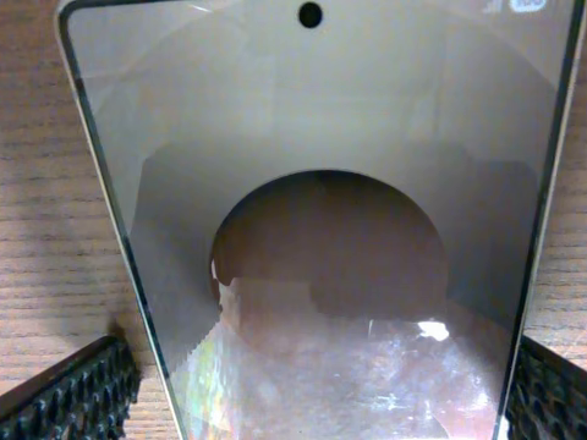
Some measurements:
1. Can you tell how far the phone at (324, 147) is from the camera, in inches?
2.7 inches.
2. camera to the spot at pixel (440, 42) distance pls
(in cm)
6.0 centimetres.
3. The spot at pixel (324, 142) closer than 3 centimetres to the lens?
No.
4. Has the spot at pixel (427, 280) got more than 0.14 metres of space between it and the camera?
No.
